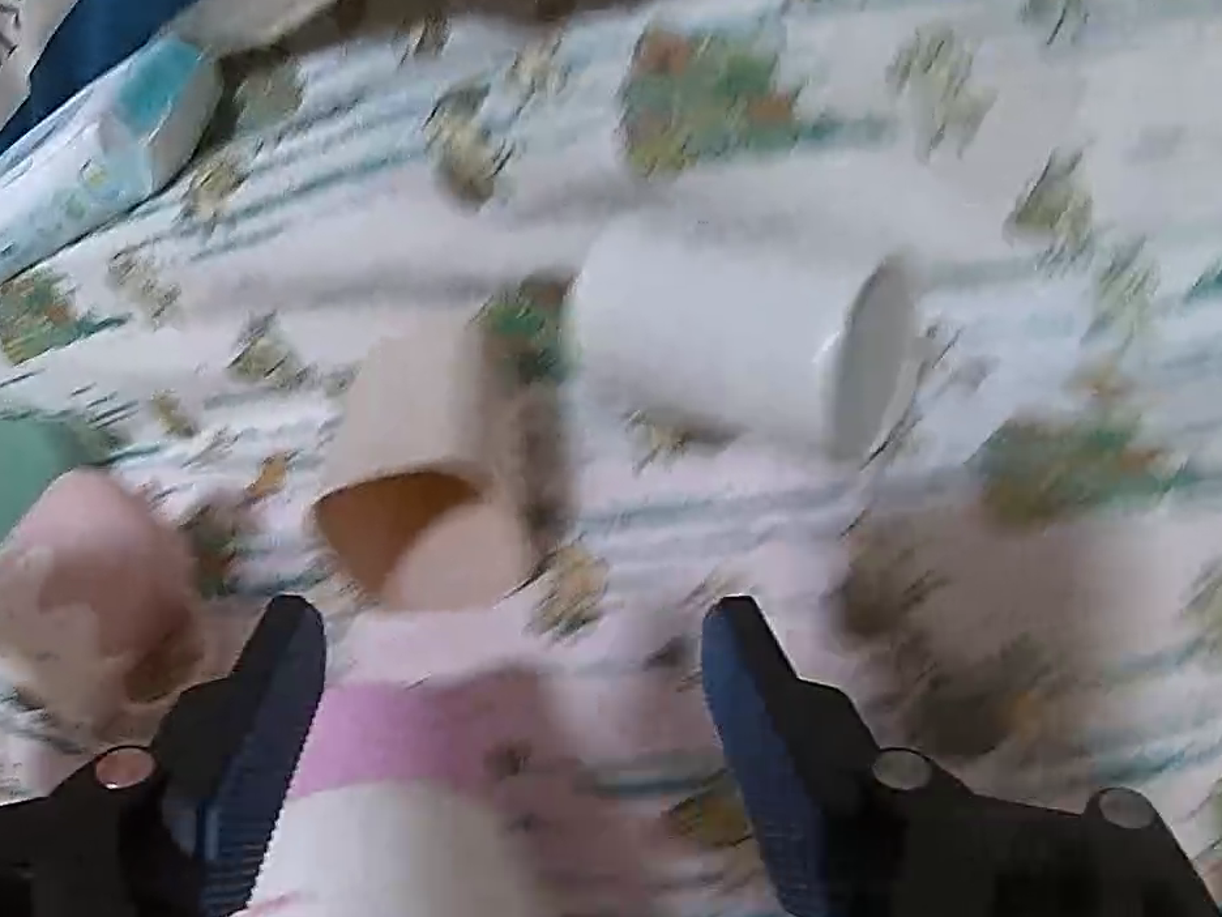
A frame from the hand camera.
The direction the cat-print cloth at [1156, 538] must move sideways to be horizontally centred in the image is left.
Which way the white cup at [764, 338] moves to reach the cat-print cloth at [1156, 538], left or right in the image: right.
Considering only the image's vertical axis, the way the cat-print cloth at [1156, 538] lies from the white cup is down.
